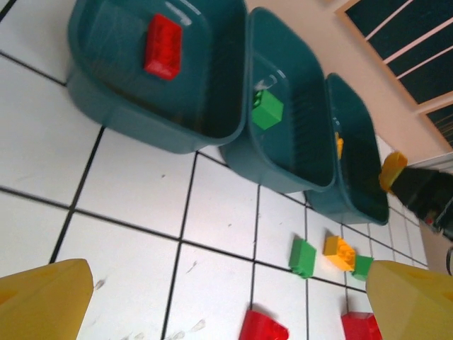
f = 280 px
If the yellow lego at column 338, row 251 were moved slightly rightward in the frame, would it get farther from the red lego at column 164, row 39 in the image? yes
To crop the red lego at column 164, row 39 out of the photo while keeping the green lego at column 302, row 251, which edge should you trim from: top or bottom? top
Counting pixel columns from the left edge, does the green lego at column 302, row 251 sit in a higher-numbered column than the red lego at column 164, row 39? yes
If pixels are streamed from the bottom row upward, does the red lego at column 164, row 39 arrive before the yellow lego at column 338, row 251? no
